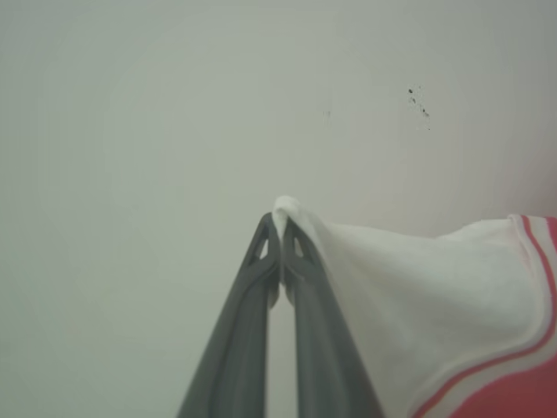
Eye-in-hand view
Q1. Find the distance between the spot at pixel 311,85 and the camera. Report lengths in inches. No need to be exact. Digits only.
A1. 12

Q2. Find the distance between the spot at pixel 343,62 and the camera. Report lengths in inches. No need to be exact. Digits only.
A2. 12

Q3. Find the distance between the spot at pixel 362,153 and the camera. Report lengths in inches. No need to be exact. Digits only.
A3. 12

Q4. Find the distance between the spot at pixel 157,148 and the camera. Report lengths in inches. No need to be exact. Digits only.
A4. 13

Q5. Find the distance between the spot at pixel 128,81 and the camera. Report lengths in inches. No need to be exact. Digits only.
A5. 13

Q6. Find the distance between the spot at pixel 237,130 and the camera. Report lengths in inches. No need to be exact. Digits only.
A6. 12

